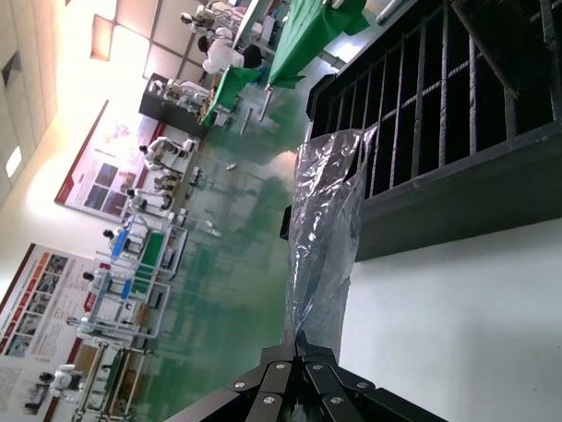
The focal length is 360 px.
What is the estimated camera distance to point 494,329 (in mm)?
407

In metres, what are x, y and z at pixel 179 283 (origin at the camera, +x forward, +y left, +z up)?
(6.116, 1.714, -1.231)

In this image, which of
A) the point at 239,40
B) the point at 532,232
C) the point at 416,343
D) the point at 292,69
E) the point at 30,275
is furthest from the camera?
the point at 30,275

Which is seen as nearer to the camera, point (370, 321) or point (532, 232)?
point (532, 232)

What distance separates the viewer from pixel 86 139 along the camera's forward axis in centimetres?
756.1

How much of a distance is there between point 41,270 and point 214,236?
151.43 inches

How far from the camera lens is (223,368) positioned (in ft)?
10.624

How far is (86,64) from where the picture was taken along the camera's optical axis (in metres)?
7.950

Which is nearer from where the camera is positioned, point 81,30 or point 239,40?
point 239,40

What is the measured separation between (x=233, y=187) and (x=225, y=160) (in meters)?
1.170

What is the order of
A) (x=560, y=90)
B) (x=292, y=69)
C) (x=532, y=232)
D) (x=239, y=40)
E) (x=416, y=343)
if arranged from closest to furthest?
(x=560, y=90) < (x=532, y=232) < (x=416, y=343) < (x=292, y=69) < (x=239, y=40)

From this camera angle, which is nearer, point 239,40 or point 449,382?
point 449,382

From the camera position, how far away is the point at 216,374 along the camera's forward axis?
3347 millimetres

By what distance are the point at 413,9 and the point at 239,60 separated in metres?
5.413

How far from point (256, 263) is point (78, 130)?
6180 millimetres

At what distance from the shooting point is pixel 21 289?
6412mm

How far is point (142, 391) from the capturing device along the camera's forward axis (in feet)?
18.345

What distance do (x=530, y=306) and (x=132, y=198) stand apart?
720.8cm

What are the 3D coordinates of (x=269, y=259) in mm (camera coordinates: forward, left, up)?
(3189, 97, -421)

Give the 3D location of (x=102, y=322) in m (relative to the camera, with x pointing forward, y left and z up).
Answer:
(6.035, 2.987, -1.873)

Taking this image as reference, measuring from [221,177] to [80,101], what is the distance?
4150 millimetres

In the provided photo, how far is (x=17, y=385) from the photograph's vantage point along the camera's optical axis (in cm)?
605.3

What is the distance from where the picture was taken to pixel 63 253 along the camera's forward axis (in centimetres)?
682.0
